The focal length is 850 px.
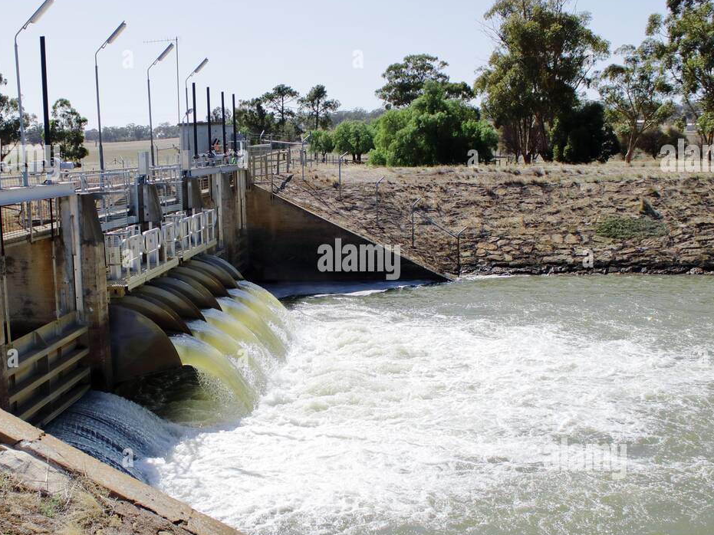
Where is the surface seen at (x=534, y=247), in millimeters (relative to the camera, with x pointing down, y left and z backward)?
(-779, -7096, -34246)

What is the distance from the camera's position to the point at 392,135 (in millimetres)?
58505

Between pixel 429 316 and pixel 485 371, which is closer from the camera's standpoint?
pixel 485 371

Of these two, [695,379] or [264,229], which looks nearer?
[695,379]

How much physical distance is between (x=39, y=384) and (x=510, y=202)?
2747 cm

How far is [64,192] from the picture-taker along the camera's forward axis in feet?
49.6

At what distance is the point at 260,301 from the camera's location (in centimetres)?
2333

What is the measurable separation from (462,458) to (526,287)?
691 inches

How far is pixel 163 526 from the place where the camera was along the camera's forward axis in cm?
826

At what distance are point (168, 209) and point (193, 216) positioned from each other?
1.73 meters

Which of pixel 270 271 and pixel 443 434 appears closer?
pixel 443 434

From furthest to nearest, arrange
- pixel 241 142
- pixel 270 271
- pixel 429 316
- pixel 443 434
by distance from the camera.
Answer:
pixel 241 142 → pixel 270 271 → pixel 429 316 → pixel 443 434

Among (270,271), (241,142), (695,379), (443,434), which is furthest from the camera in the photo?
(241,142)

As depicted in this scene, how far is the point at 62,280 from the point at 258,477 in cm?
599

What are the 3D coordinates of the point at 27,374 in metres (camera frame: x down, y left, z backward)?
(1.72, 5.29, -13.68)

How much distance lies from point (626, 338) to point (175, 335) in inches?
452

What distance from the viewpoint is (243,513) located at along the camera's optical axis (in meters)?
11.3

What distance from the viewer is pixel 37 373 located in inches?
547

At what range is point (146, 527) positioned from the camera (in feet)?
26.7

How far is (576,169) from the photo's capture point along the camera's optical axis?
43001 mm

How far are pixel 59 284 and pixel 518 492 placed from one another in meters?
9.18

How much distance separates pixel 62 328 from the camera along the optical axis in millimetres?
15133

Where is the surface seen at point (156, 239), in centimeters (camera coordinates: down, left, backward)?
(-65, 466, -1987)
